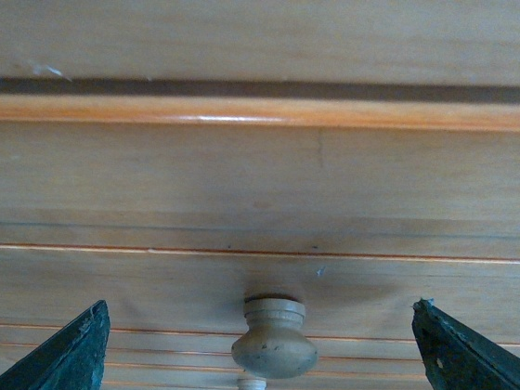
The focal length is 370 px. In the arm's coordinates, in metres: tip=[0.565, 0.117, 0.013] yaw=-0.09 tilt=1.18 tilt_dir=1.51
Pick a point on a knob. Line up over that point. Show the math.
Knob: at (273, 337)
Going straight down, the gripper lands at: (252, 310)
Gap right in the image: about 0.006 m
Gap up in the image: about -0.008 m
Image right, in the arm's axes = (cos(yaw), sin(yaw)) = (cos(-0.09), sin(-0.09)) = (0.996, -0.090)
Image up, in the arm's axes = (-sin(yaw), cos(yaw)) = (0.090, 0.996)
Move = gap right * image right + gap up * image up = 0.006 * (0.996, -0.090) + (-0.008) * (0.090, 0.996) = (0.005, -0.009) m
Goal = tip + move = (0.565, 0.117) + (0.005, -0.009) = (0.570, 0.108) m
Length of the move = sqrt(0.005^2 + (-0.009)^2) = 0.010 m
Lined up before the move (within 0.02 m)? 0.010 < 0.02, so yes
